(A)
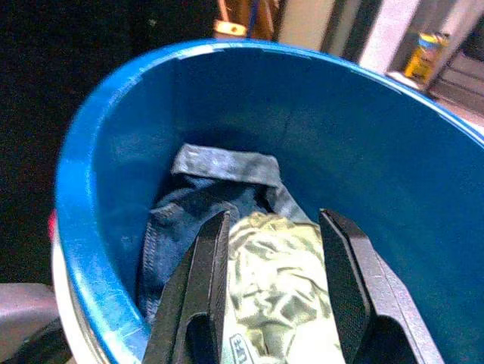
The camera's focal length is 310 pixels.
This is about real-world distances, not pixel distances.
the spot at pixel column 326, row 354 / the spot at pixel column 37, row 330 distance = 302 millimeters
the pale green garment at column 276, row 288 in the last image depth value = 232 millimeters
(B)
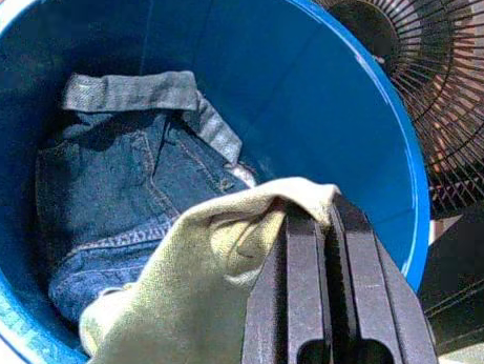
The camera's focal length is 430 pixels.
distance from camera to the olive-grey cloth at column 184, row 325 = 123 millimeters
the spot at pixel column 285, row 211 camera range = 99 millimeters
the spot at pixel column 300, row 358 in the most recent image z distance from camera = 68 millimeters
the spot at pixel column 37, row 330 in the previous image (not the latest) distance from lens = 323 millimeters
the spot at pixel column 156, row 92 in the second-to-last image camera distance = 216 millimeters
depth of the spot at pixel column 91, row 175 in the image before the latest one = 128 millimeters
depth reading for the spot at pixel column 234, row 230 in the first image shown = 304 millimeters
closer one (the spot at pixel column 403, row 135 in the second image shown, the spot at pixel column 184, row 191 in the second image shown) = The spot at pixel column 403, row 135 in the second image shown
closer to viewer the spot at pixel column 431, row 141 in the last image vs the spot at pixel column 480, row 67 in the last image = The spot at pixel column 480, row 67 in the last image
